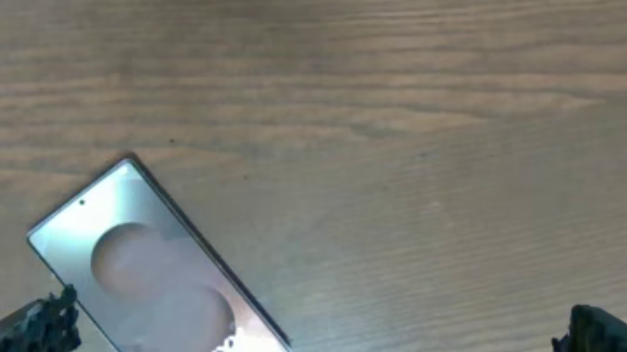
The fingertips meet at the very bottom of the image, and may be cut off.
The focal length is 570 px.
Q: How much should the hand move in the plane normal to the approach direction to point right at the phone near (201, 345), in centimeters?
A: 7.9 to the left, then 19.4 down
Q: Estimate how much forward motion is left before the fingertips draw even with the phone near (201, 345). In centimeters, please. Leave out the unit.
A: 18.1
